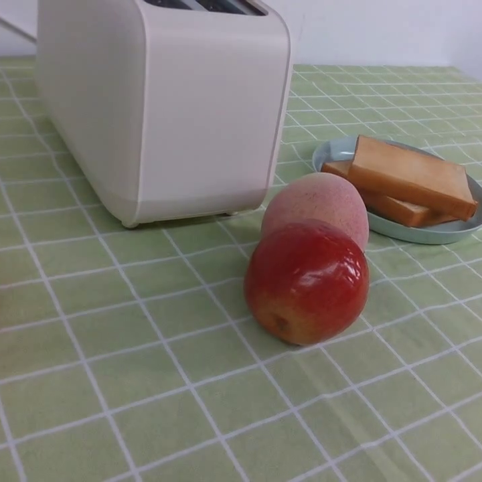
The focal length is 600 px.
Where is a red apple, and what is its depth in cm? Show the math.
Location: (308, 272)
Edge pixels: (277, 337), (336, 228)
Span in the image = √((336 − 277)² + (337 − 228)²) = 124 px
Real span ≈ 7.5 cm
Depth = focal length × real span / span in the image = 600 × 7.5 / 124 = 36.3 cm
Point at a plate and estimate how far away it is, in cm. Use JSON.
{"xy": [445, 233], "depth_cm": 52.1}
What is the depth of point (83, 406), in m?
0.31
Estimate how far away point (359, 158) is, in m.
0.53
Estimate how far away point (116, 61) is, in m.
0.38
